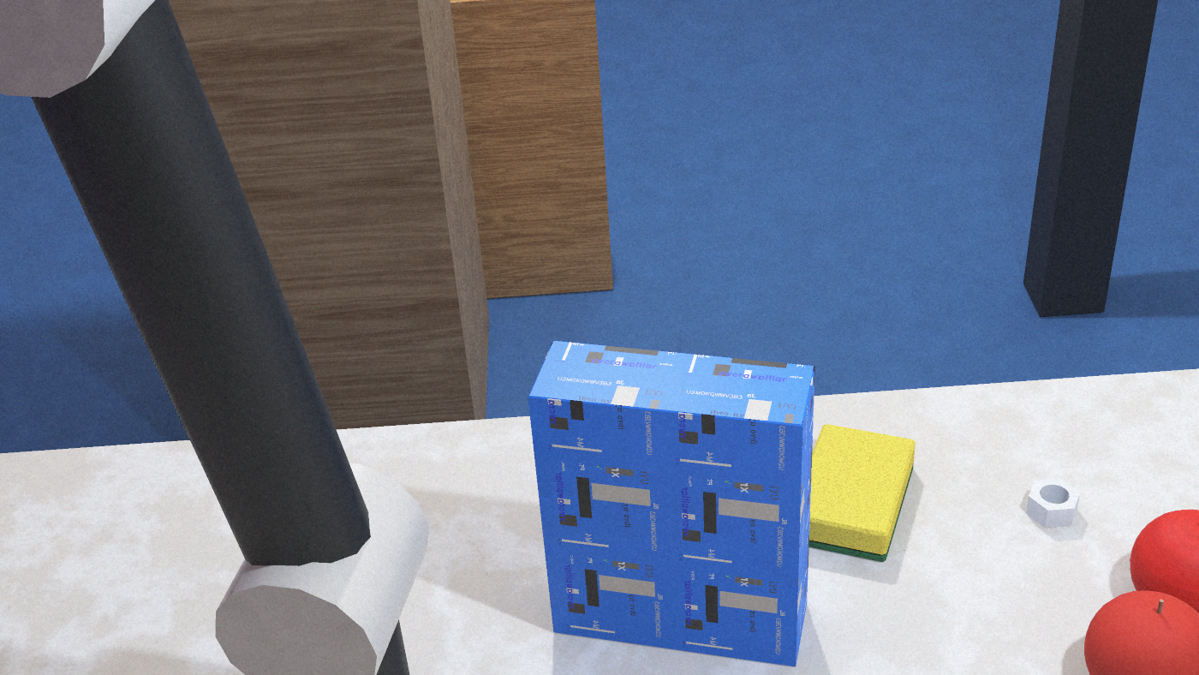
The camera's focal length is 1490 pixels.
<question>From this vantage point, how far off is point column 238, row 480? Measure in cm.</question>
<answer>around 72.8 centimeters</answer>
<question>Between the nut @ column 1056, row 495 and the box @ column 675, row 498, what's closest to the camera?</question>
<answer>the box</answer>
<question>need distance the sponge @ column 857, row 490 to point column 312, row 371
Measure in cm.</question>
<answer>around 46.6 centimeters</answer>
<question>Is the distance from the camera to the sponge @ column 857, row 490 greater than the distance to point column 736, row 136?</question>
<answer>no</answer>
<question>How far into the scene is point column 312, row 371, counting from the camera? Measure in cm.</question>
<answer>around 74.3 centimeters</answer>
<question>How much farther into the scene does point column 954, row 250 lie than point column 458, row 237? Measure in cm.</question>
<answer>around 52.9 centimeters</answer>
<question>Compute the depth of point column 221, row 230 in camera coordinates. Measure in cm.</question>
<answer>around 66.5 centimeters</answer>
